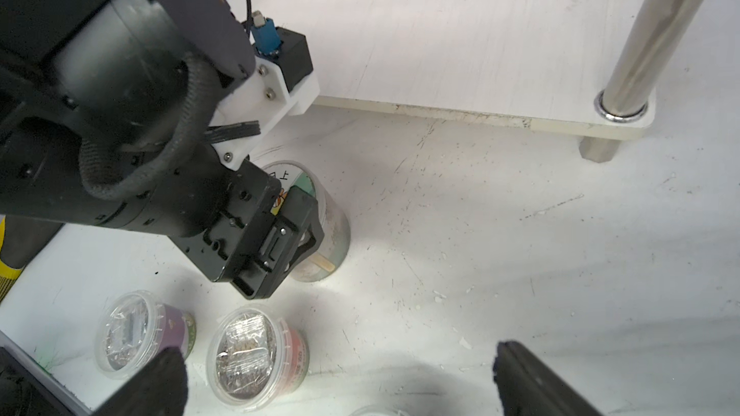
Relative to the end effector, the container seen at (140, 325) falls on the left.
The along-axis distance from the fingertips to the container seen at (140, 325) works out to 15.7 cm.
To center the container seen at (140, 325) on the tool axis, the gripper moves 18.2 cm to the left and 17.5 cm down.
